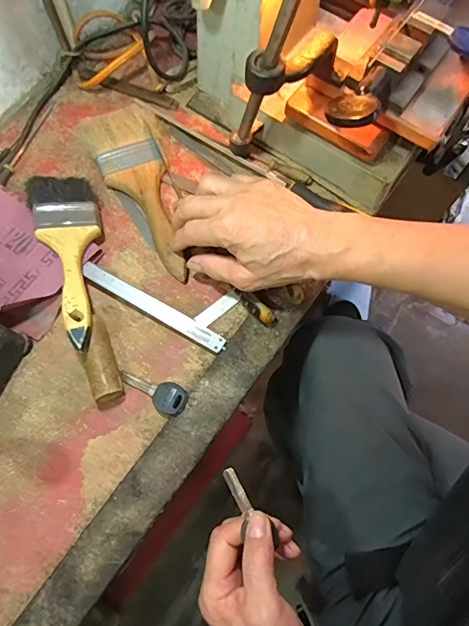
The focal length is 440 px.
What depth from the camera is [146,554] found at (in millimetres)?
953

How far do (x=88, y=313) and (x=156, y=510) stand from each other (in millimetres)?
176

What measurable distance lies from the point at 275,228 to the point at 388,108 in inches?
6.60

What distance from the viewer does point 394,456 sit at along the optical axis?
43.0cm

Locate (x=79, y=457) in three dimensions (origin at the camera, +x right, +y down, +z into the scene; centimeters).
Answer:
(-13.5, 12.5, 38.3)

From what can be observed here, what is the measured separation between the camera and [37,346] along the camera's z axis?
0.419 metres

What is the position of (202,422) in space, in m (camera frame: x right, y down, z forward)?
(-0.028, 0.096, 0.384)

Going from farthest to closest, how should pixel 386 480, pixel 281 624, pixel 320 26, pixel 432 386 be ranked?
pixel 432 386, pixel 320 26, pixel 386 480, pixel 281 624

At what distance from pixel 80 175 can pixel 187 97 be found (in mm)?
158

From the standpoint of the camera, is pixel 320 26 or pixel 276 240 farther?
pixel 320 26

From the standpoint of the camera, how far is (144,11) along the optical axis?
0.433 m

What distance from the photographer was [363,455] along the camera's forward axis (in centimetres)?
43.4

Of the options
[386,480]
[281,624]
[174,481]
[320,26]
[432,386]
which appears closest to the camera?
[281,624]

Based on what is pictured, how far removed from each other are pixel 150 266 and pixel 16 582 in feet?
0.967

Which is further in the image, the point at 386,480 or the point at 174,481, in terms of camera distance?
the point at 386,480

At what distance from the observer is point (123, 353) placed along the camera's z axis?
0.414 m

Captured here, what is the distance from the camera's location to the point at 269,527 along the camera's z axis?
13.07 inches

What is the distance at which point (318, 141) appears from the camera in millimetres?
439

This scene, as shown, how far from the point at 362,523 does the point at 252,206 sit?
1.023ft

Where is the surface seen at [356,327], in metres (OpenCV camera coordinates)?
(0.131, 0.016, 0.472)

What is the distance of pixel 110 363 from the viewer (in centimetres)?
39.2

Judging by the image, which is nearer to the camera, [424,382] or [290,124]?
[290,124]

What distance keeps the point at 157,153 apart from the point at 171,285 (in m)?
0.149
